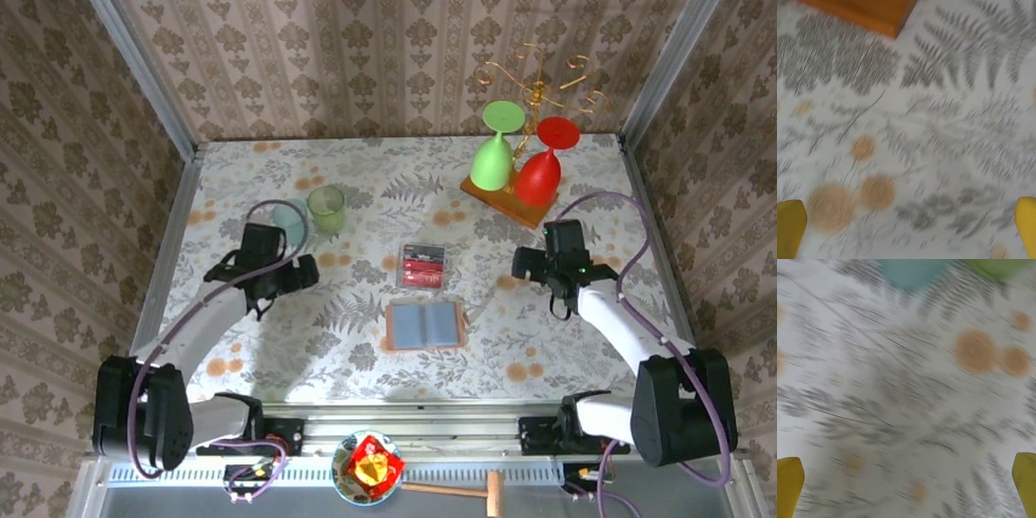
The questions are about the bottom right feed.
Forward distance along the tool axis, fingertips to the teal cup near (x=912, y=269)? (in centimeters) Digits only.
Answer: 9.9
